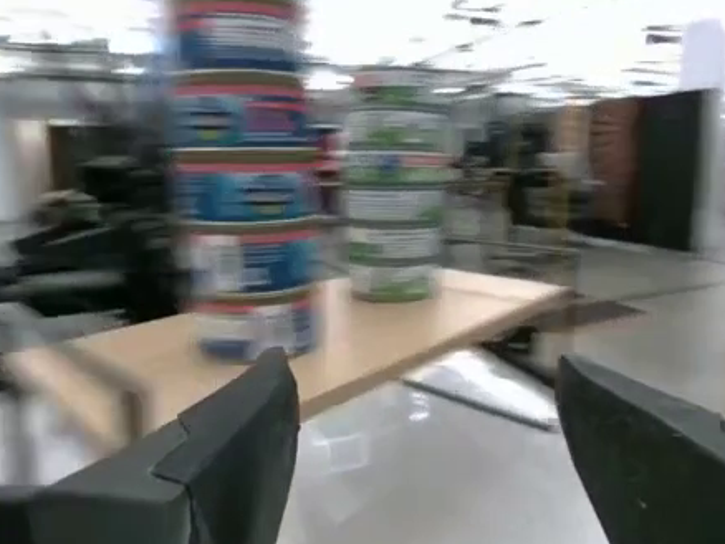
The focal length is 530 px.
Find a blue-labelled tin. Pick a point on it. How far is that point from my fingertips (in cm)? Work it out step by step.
Where the fingertips would meet: at (437, 373), depth ≈ 10.9 cm
Blue-labelled tin: at (252, 326), depth ≈ 31.8 cm
Forward = object depth − fingertip depth = 31.8 − 10.9 = 20.9 cm
Right of the fingertips ≈ -9.0 cm
Down from the fingertips ≈ 0.8 cm
Distance = √(forward² + right² + down²) = √(20.9² + (-9.0)² + 0.8²) = 22.8 cm
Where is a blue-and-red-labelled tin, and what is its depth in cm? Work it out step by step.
Location: (234, 22)
Edges: (175, 26), (297, 30)
Size in the image = √((297 − 175)² + (30 − 26)²) = 122 px
Real size ≈ 6.7 cm
Distance = focal length × real size / size in the image = 530 × 6.7 / 122 = 29.1 cm
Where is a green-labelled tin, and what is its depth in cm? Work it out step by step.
Location: (381, 285)
Edges: (351, 282), (434, 282)
Size in the image = 434 − 351 = 83 px
Real size ≈ 7.1 cm
Distance = focal length × real size / size in the image = 530 × 7.1 / 83 = 45.3 cm
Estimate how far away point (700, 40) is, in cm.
442.8
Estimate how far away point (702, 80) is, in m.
4.504
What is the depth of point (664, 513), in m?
0.072
